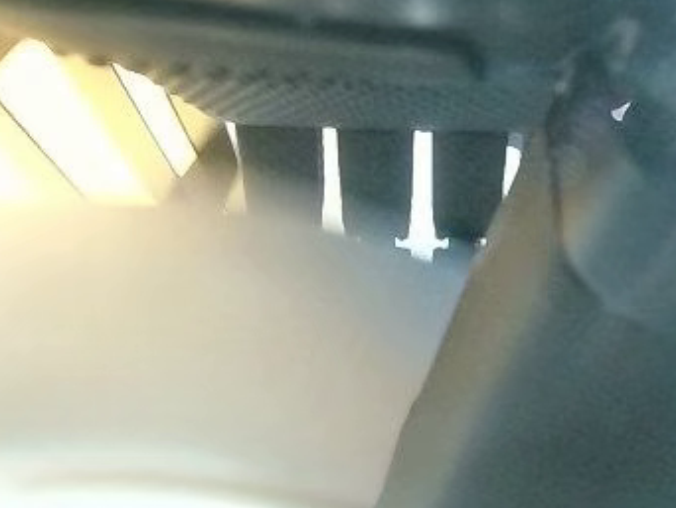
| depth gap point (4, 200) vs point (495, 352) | 51 millimeters |
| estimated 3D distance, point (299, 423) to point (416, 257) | 32 millimeters |
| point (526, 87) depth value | 62 millimeters |
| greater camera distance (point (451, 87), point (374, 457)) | point (374, 457) |
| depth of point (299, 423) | 95 millimeters |
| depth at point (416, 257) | 93 millimeters |
